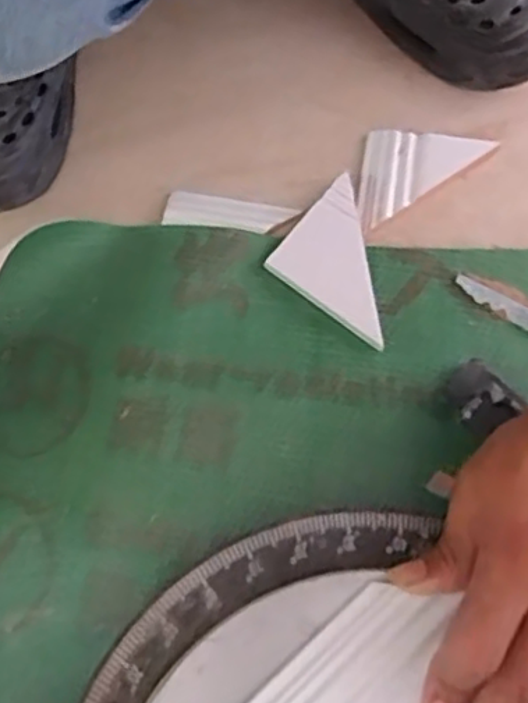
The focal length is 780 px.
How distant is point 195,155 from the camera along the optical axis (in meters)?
0.561

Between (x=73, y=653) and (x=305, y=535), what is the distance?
14.9 centimetres

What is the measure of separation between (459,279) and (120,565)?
28.1 cm

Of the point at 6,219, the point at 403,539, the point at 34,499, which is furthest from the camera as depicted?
the point at 6,219

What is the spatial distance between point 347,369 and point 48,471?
19.8 cm

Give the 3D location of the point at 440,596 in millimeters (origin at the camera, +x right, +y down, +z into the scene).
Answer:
(79, 108, 380)

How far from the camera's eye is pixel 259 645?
38.7 cm

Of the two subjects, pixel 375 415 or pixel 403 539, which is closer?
pixel 403 539

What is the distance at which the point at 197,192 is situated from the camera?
0.550 meters

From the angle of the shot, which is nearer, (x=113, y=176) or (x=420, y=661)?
(x=420, y=661)

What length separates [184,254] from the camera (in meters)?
0.520

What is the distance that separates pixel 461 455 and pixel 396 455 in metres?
0.039

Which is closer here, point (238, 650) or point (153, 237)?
point (238, 650)

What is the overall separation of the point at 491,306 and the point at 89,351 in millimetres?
265

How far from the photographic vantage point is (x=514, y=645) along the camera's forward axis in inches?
13.49

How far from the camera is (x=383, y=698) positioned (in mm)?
370

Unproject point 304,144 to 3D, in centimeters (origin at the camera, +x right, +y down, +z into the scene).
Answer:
(3.0, -15.6, 56.6)

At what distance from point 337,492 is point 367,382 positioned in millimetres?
72

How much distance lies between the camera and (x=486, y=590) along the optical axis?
34.5 centimetres

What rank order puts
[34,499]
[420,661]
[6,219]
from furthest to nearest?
[6,219]
[34,499]
[420,661]

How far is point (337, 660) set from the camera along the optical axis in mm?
378

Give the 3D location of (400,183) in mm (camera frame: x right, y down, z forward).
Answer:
(97, -121, 546)

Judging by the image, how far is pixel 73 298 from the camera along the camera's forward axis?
1.702 feet
